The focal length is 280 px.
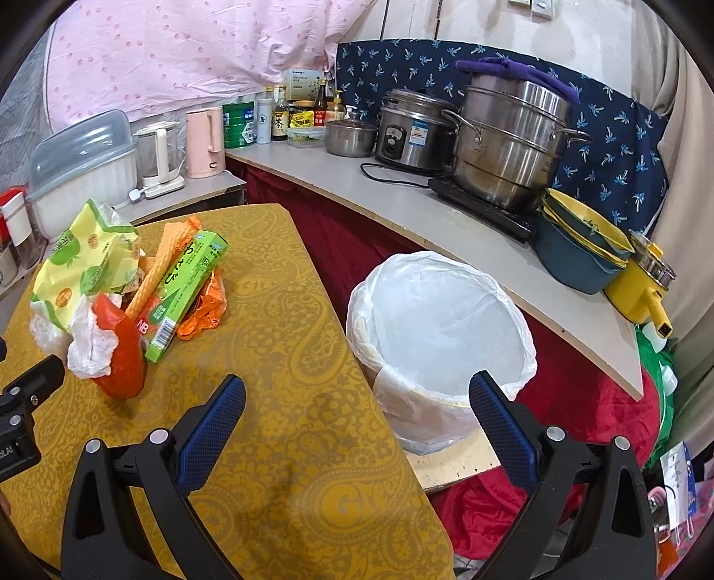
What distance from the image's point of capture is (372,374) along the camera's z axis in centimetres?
28.7

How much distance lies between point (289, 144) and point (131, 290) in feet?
2.956

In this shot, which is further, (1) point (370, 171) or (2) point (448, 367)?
(1) point (370, 171)

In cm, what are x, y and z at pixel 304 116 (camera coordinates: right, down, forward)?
(-22.7, -75.9, 94.5)

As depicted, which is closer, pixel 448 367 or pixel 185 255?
pixel 185 255

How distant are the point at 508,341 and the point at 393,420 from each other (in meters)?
0.208

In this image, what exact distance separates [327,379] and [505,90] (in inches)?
24.26

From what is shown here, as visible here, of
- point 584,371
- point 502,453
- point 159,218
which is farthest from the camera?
point 159,218

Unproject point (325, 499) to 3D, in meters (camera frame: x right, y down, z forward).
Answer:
(-0.027, 0.163, 0.183)

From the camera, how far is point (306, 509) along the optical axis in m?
0.174

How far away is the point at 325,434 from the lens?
0.228 meters

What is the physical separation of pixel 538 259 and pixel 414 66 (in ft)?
2.884

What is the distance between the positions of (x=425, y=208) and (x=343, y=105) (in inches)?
31.65

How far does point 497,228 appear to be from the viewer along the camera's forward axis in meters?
0.573

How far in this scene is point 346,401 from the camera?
254 millimetres

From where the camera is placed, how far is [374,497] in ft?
0.618

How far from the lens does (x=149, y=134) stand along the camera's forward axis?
1.733ft

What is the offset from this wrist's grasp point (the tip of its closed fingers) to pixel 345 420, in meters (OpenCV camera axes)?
(-0.013, 0.075, 0.111)

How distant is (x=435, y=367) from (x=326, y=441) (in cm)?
31.6

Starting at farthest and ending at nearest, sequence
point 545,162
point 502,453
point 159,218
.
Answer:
1. point 159,218
2. point 545,162
3. point 502,453

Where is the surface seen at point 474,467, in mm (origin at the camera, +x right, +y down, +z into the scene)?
(220, 320, 424)

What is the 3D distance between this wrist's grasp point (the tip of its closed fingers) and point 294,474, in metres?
0.141

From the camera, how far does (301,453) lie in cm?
21.1

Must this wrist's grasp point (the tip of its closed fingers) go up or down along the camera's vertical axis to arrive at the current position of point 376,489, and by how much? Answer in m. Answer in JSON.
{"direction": "down", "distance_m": 0.124}

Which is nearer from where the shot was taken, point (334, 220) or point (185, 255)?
point (185, 255)

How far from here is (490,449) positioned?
452 mm

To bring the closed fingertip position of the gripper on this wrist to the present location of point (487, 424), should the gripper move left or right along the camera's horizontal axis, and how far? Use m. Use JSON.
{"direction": "right", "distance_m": 0.047}
